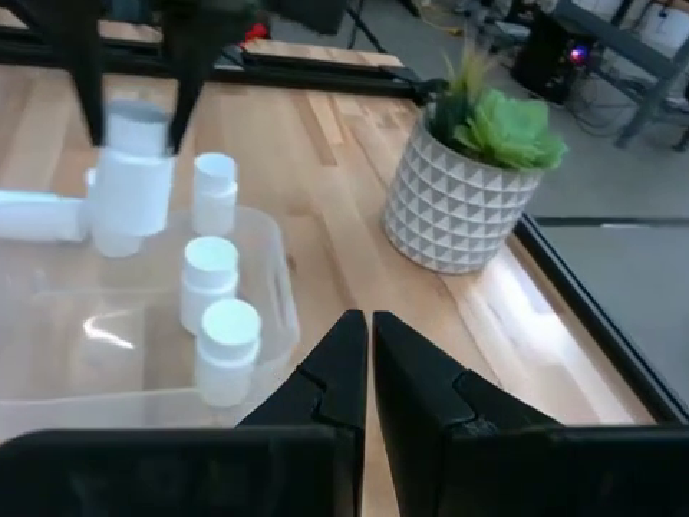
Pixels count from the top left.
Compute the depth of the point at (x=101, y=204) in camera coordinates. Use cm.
26.0cm

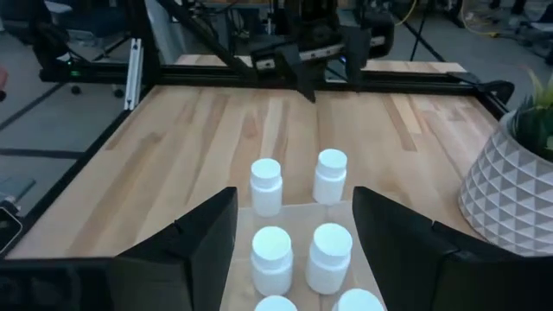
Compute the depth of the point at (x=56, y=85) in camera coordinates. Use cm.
243.6cm

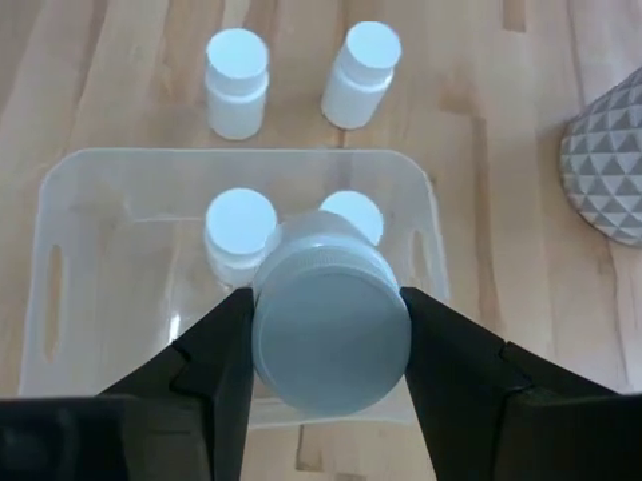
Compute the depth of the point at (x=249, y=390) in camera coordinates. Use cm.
9.1cm

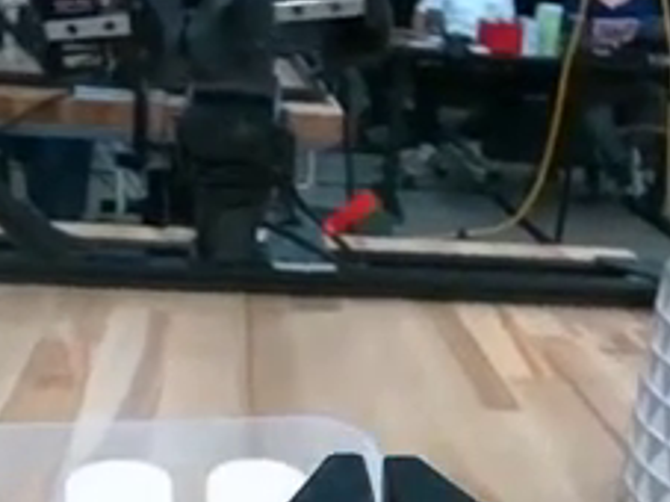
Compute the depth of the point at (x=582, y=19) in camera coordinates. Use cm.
423.6cm

